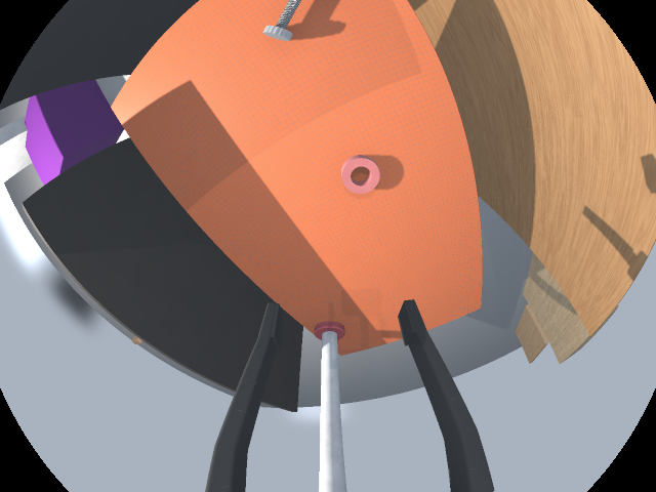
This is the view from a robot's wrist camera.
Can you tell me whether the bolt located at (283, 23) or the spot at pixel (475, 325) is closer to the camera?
the bolt located at (283, 23)

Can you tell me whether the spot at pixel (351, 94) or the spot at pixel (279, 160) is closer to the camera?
the spot at pixel (351, 94)

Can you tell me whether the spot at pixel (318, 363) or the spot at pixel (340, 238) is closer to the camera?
the spot at pixel (340, 238)

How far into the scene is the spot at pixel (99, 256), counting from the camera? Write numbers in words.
twenty-nine centimetres

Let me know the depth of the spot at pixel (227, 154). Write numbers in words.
thirty-two centimetres

